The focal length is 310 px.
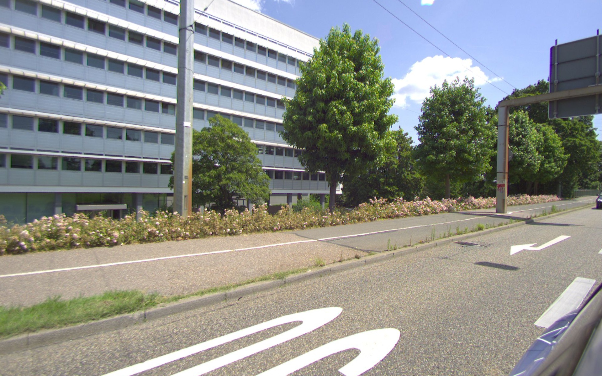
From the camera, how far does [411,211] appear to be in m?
14.2

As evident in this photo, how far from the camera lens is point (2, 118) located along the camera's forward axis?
2731 centimetres

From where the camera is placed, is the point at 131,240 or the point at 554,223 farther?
the point at 554,223

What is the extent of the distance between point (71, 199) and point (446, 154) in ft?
115

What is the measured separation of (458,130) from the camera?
18.6m

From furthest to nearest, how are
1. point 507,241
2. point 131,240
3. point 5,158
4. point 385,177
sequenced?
point 385,177, point 5,158, point 507,241, point 131,240

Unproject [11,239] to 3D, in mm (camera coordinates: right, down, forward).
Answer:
(-5509, 1015, 6000)

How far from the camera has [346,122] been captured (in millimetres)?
11022

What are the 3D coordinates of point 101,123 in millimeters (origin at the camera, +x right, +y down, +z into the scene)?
(-20129, -5978, 32013)

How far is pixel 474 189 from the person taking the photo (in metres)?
51.6

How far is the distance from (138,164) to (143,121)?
4.60 meters

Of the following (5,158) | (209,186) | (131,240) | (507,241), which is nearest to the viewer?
(131,240)

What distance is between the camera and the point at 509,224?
38.9 ft

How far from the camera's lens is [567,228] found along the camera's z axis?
11536 millimetres

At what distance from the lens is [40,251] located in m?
6.11

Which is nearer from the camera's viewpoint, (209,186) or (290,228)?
(290,228)

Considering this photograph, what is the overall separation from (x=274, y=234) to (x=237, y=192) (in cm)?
1547

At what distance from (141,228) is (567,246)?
10.7 metres

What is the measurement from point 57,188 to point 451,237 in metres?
34.5

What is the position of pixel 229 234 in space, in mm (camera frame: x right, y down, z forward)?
(-1814, 1292, 8412)

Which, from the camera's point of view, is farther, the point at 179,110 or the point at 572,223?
the point at 572,223

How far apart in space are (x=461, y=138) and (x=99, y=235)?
18497 millimetres

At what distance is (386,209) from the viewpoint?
13219mm
